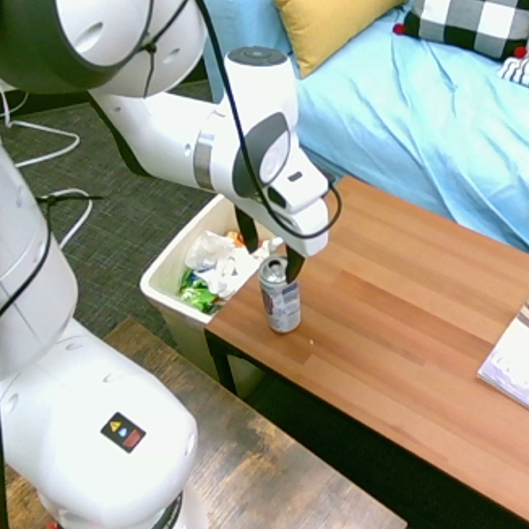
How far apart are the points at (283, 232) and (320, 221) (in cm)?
6.5
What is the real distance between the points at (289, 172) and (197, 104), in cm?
15.0
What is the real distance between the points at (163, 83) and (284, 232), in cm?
38.7
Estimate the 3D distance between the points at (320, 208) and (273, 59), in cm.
19.7
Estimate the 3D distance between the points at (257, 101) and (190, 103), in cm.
7.5
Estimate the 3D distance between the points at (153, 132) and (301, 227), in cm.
21.7
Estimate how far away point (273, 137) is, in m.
0.691
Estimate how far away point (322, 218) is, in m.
0.817
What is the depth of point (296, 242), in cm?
84.3
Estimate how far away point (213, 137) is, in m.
0.675
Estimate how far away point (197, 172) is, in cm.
69.2
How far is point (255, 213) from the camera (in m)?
0.887
